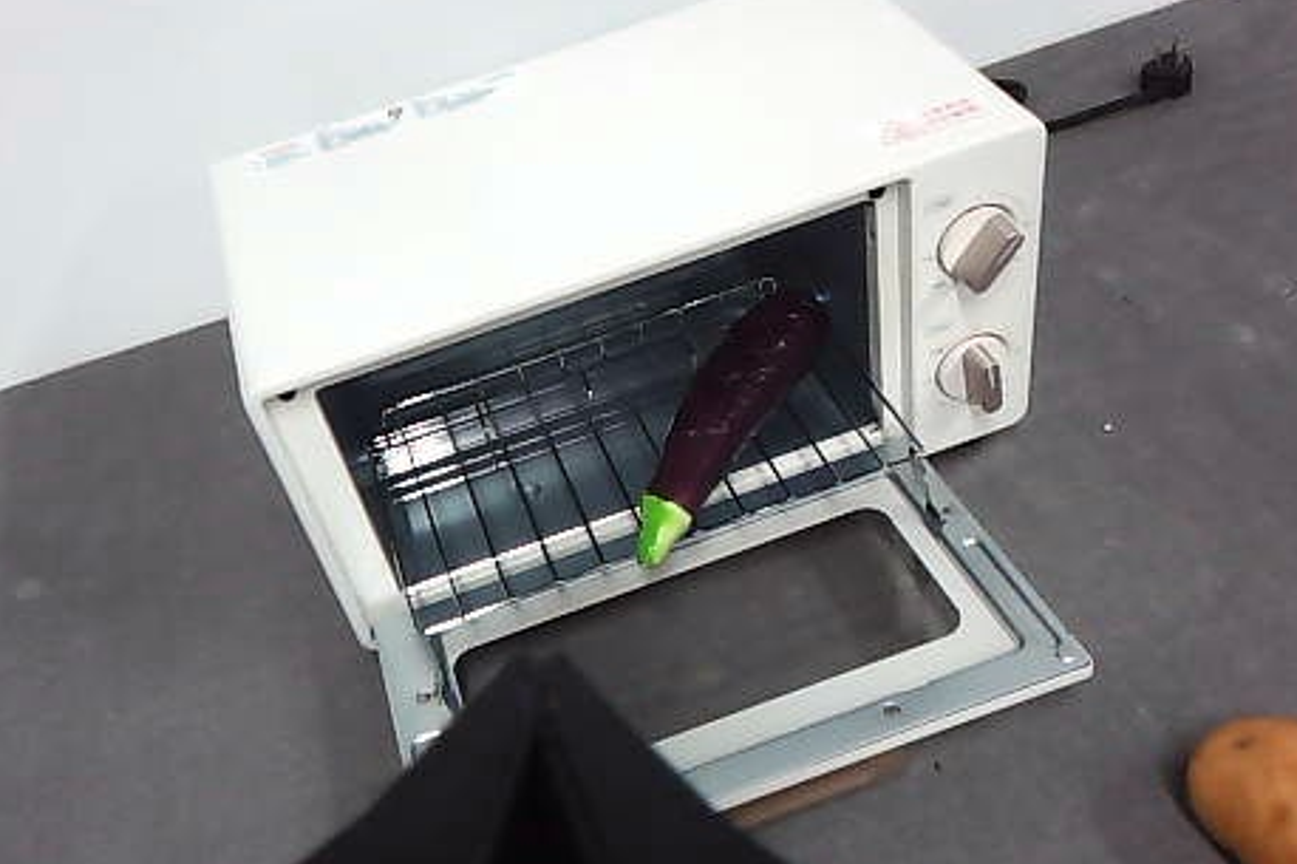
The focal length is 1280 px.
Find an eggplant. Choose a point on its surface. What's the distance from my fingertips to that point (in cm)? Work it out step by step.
Where the fingertips would meet: pixel (547, 747), depth ≈ 12.3 cm
Eggplant: pixel (734, 403), depth ≈ 60.0 cm
Forward = object depth − fingertip depth = 60.0 − 12.3 = 47.7 cm
Right of the fingertips ≈ 9.1 cm
Down from the fingertips ≈ -4.6 cm
Distance = √(forward² + right² + down²) = √(47.7² + 9.1² + (-4.6)²) = 48.8 cm
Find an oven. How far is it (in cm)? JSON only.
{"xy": [573, 154], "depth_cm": 60.4}
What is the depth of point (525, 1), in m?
0.86
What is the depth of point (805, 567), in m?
0.66
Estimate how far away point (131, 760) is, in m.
0.67
